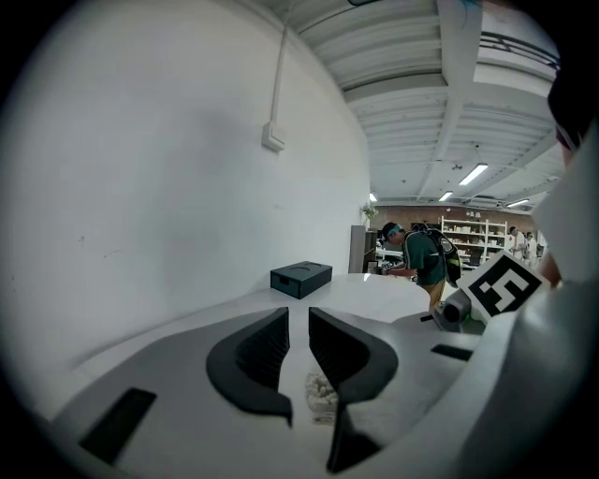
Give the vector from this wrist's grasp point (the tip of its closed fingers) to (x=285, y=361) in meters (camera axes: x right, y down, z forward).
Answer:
(-0.033, 0.172, 0.104)

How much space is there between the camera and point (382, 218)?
19.200ft

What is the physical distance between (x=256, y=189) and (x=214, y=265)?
0.277 meters

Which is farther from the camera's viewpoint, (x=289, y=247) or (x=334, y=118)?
(x=334, y=118)

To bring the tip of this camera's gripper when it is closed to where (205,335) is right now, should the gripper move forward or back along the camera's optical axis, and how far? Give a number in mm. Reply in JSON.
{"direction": "back", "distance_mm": 47}

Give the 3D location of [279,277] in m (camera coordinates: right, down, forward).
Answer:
(-0.074, 0.137, 0.508)

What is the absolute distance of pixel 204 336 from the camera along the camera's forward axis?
0.062 m

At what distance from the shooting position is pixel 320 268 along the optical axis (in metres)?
0.599

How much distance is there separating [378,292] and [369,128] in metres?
2.532

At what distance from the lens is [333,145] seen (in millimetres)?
898

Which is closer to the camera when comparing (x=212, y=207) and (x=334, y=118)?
(x=212, y=207)

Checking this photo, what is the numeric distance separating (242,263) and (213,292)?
0.416 ft

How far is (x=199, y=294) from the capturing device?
330 millimetres

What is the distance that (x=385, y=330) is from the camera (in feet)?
0.197

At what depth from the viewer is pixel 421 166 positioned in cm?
266.4

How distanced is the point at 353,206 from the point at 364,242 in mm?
376

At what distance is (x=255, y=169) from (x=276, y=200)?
0.140 m

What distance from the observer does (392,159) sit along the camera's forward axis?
2644 millimetres

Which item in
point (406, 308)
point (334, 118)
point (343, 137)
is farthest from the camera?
point (343, 137)

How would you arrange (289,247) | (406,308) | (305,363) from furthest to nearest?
(289,247), (406,308), (305,363)

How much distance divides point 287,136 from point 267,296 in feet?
2.157

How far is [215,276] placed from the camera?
1.207 feet

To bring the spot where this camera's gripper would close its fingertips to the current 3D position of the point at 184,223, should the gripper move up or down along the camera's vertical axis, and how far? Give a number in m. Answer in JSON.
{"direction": "up", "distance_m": 0.096}

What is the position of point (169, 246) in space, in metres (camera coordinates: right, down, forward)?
(-0.307, 0.015, 0.266)

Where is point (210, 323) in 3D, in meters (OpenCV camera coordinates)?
(-0.223, 0.208, 0.289)

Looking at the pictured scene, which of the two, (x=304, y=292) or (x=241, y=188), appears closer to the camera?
(x=241, y=188)

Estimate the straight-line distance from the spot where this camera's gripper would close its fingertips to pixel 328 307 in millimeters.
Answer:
350
